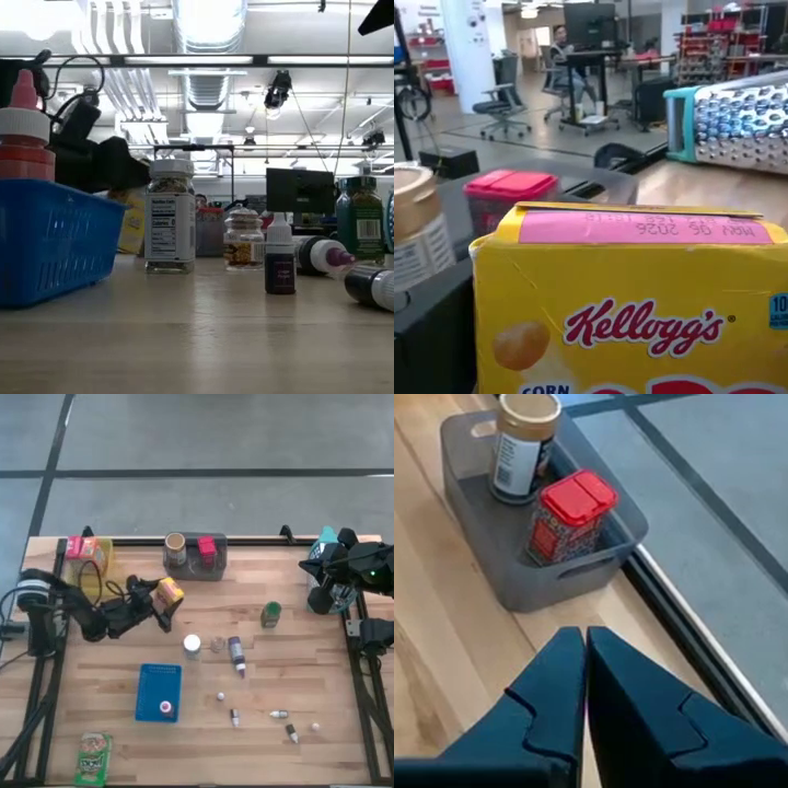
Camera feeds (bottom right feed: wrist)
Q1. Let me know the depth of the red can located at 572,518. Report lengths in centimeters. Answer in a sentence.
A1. The red can located at 572,518 lies at roughly 45.1 cm from the camera.

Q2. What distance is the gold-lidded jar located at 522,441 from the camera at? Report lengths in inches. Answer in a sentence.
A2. The depth of the gold-lidded jar located at 522,441 is 18.8 in.

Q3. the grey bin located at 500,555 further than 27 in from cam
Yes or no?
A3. no

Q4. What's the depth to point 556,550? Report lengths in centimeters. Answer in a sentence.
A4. Point 556,550 is at a depth of 47.7 cm.

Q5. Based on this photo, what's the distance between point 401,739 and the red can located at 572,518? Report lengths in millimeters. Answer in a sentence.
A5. Going straight from point 401,739 to the red can located at 572,518 covers 227 mm.

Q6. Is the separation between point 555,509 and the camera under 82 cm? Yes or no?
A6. yes

